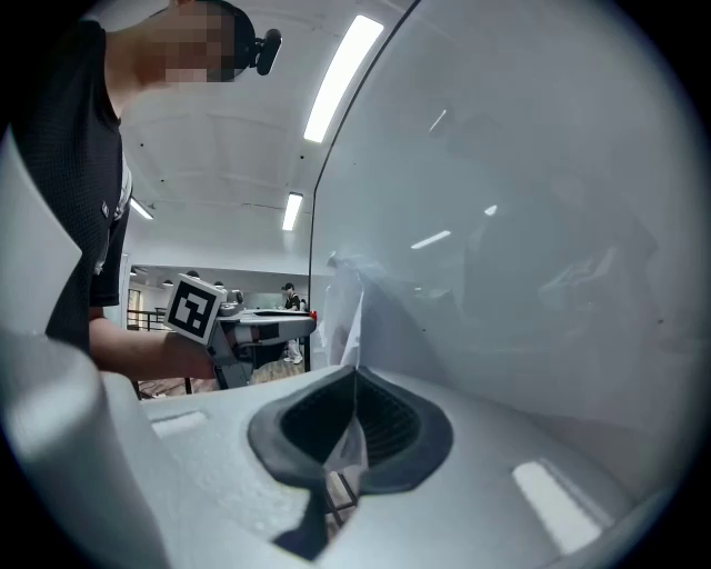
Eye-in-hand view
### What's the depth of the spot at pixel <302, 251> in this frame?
4.549 m

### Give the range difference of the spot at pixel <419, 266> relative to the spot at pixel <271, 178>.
-2.717 m

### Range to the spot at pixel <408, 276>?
0.133 m

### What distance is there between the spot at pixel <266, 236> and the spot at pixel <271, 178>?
1.721 m

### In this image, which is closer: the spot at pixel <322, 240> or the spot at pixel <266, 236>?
The spot at pixel <322, 240>

